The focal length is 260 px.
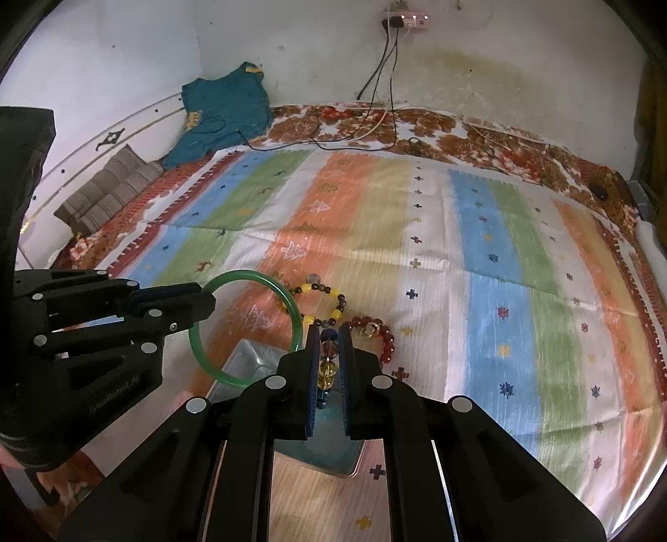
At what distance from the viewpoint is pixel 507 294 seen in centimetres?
32.3

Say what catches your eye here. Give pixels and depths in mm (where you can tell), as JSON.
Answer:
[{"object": "multicoloured bead bracelet", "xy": [327, 366]}, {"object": "tray", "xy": [250, 354], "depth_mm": 247}]

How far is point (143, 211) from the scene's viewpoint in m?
0.550

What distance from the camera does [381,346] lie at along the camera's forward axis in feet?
0.966

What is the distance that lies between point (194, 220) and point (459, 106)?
972 millimetres

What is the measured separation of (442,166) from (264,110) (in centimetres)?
72.6

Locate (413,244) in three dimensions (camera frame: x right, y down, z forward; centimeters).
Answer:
(13.1, -4.6, 40.3)

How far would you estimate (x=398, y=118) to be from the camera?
2.606 feet

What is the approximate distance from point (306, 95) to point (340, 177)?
658 mm

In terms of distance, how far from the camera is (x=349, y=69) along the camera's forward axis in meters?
0.777

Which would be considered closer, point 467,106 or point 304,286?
point 304,286

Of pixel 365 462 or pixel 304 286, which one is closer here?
pixel 365 462

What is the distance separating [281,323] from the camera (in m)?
0.321

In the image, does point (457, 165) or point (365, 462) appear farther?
point (457, 165)

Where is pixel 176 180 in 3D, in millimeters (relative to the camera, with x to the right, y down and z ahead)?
(-482, -284, 649)

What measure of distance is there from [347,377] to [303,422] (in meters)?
0.024

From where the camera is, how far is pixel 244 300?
33.8 centimetres

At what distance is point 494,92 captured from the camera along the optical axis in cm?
63.4
